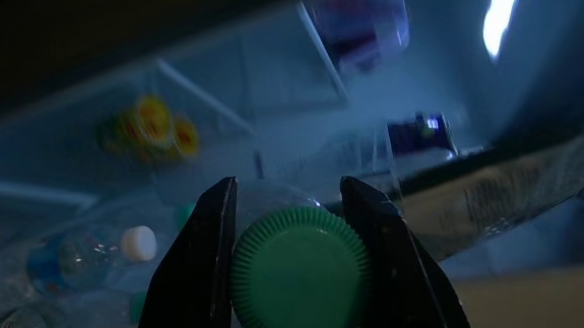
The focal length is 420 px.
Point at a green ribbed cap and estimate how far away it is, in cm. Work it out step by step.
Pixel: (301, 262)
Edge pixels: (231, 284), (369, 284)
Span in the image = 369 - 231 = 138 px
True span ≈ 2.6 cm
Distance = focal length × true span / span in the image = 420 × 2.6 / 138 = 7.9 cm
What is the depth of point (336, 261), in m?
0.077
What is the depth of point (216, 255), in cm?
7.6
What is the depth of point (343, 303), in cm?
7.7
